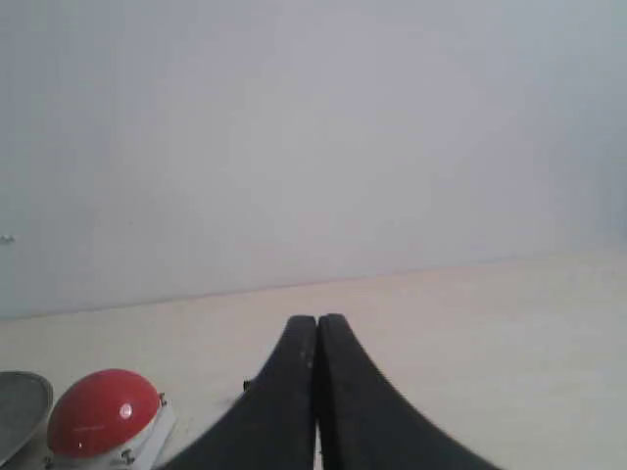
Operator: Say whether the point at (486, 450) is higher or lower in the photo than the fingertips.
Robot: lower
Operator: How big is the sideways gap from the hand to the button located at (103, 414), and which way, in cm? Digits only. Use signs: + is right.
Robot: -16.8
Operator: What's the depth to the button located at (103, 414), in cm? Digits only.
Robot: 39.5
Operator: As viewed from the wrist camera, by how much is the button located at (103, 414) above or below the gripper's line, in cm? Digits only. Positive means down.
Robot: 21.5
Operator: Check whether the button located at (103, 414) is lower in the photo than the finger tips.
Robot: yes
